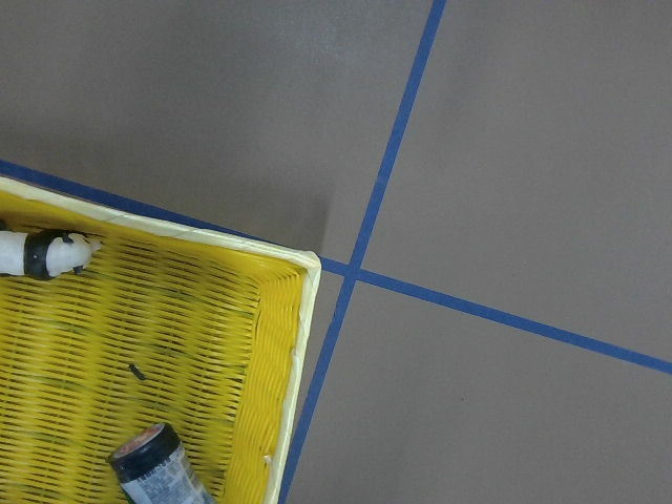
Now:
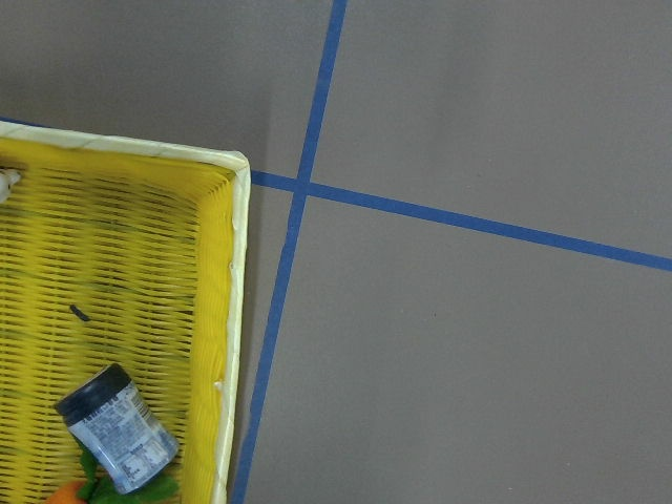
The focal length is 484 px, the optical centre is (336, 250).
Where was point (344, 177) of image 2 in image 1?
[392, 267]
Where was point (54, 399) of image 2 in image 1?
[102, 450]
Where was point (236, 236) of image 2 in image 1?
[301, 326]
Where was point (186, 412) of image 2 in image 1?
[224, 472]
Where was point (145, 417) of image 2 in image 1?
[191, 478]
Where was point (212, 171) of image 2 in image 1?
[285, 266]
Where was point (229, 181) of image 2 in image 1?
[299, 275]
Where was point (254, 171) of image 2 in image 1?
hidden
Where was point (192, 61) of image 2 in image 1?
[267, 151]
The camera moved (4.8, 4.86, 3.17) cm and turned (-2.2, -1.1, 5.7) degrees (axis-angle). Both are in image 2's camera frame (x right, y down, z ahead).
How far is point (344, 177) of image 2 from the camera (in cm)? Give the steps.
Match in image 1: (392, 267)
Lens distortion: small
Corrected for the turn = (392, 267) rotated by (2.2, 1.1, -5.7) degrees = (402, 242)
Disparity in y = 242 - 177 = 65 px
Pixels from centre = 242 - 250 = -8 px
Depth = (focal length · move down - pixels from centre · move ahead) / disparity = (484 · 4.86 - (-8) · 3.17) / 65 = (2352.24 - (-25.36)) / 65 = 2377.6 / 65 = 36.6 cm
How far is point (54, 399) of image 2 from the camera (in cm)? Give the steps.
Match in image 1: (102, 450)
Lens distortion: small
Corrected for the turn = (102, 450) rotated by (2.2, 1.1, -5.7) degrees = (136, 448)
Disparity in x = 136 - 54 = 82 px
Pixels from centre = 136 - 336 = -200 px
Depth = (focal length · move right - pixels from centre · move ahead) / disparity = (484 · 4.8 - (-200) · 3.17) / 82 = (2323.2 - (-634)) / 82 = 2957.2 / 82 = 36.1 cm
